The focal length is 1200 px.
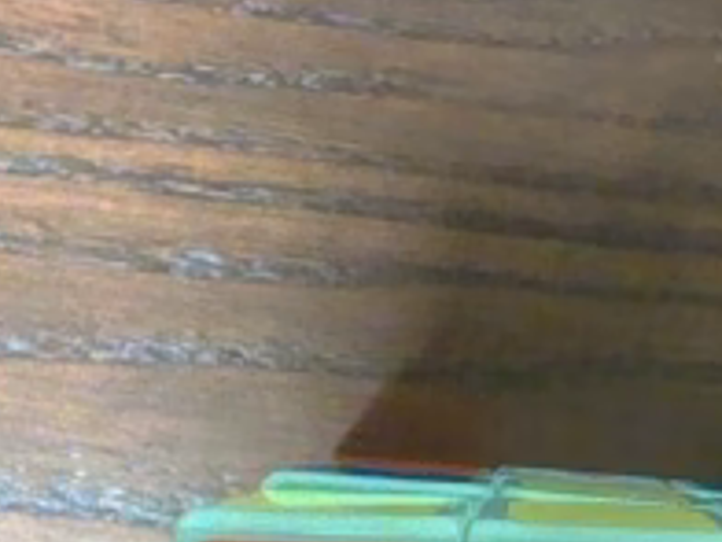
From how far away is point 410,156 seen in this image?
135 mm

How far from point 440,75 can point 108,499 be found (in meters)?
0.06

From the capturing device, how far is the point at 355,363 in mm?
133

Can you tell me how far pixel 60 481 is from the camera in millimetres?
135

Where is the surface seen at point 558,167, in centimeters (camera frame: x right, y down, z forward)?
(2.2, -1.2, 13.4)

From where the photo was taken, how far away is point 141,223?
137mm

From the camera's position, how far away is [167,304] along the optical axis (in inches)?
5.33

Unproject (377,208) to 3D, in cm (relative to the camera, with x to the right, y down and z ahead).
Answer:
(0.2, -0.7, 13.5)

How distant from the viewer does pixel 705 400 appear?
130 millimetres

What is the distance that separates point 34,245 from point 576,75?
0.203ft

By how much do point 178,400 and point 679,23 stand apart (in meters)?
0.07

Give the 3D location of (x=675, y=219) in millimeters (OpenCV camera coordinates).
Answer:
(36, -6, 133)

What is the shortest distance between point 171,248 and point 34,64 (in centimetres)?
2.5

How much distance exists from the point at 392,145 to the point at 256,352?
0.03 meters

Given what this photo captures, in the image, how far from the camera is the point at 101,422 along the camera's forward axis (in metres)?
0.14

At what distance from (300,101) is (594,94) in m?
0.03

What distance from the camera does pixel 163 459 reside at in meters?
0.13

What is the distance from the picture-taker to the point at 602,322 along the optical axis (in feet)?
0.43
